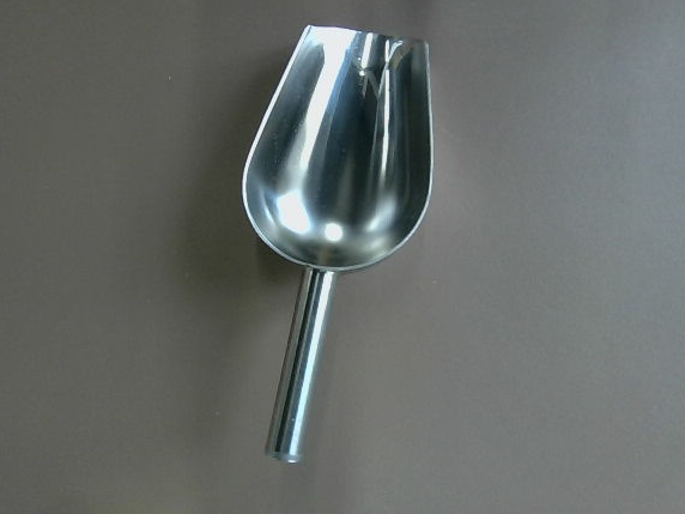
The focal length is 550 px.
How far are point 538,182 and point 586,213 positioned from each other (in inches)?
1.23

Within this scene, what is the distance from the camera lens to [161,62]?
1.094 feet

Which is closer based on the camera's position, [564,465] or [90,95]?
[564,465]

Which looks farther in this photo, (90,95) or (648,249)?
(90,95)

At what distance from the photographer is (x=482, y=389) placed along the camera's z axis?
314 millimetres

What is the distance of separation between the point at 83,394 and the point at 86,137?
0.513 ft

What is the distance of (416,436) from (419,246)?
0.108 meters

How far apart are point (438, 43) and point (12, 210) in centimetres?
27.7

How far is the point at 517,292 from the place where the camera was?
313mm

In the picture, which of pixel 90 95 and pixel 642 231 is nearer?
pixel 642 231

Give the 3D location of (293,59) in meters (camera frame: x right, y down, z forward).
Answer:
(-0.026, -0.105, 0.293)

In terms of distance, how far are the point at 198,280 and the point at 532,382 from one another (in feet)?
0.657

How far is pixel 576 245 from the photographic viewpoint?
12.22 inches

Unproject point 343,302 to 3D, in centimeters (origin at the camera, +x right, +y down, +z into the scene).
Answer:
(0.0, 2.6, 32.1)

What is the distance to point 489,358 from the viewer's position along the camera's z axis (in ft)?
1.029

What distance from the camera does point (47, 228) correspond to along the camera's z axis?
33.7 centimetres

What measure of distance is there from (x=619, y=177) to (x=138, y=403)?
1.005 ft

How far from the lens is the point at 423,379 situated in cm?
31.7

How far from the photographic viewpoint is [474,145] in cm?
31.6

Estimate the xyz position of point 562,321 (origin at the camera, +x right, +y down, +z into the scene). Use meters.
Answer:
(0.122, 0.036, 0.310)

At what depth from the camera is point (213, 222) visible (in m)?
0.329
